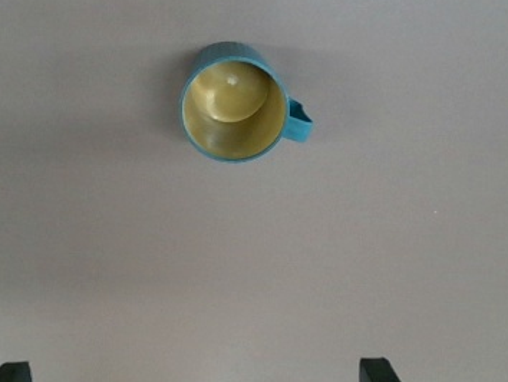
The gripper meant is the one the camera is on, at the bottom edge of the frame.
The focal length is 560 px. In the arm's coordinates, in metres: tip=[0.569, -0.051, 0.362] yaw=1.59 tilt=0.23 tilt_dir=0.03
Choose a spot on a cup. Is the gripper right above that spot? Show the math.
Cup: pixel (237, 108)
Going straight down, the gripper lands at: (214, 96)
Offset right in the image ≈ 0.021 m
Offset up in the image ≈ -0.011 m
Image right, in the arm's axes = (cos(yaw), sin(yaw)) = (cos(1.59), sin(1.59)) = (-0.019, 1.000)
Image up, in the arm's axes = (-sin(yaw), cos(yaw)) = (-1.000, -0.019)
Move = offset right · image right + offset up · image up = 0.021 · (-0.019, 1.000) + (-0.011) · (-1.000, -0.019) = (0.011, 0.021) m
New position = tip + move = (0.569, -0.051) + (0.011, 0.021) = (0.580, -0.030) m
Length of the move = √(0.011² + 0.021²) = 0.024 m
Lined up (within 0.02 m)? 0.024 ≥ 0.02, so no
